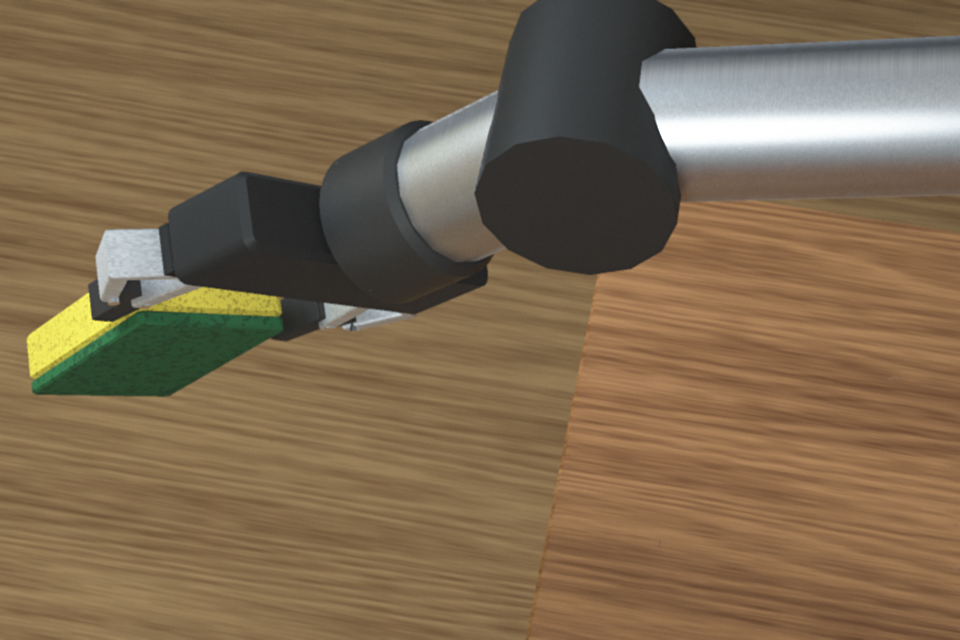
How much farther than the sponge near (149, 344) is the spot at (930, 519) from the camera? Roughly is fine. Approximately 5 inches
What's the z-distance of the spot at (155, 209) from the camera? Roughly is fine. Approximately 82 inches
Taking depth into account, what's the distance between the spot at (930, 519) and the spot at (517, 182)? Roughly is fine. Approximately 15 inches
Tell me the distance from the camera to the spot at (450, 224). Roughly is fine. Approximately 27 inches
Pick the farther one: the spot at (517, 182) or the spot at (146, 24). The spot at (146, 24)
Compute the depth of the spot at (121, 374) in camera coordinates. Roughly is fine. Approximately 33 inches
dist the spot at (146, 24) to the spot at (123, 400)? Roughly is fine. Approximately 21 inches
